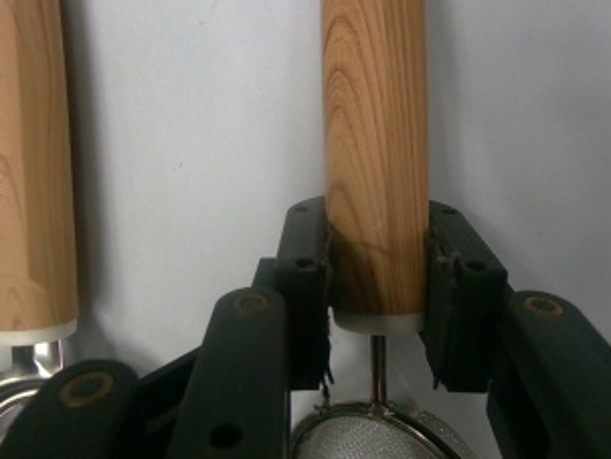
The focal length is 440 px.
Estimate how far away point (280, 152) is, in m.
0.113
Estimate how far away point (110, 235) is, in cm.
12.1
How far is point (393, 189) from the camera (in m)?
0.081
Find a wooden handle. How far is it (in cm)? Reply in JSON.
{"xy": [373, 61], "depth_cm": 7.8}
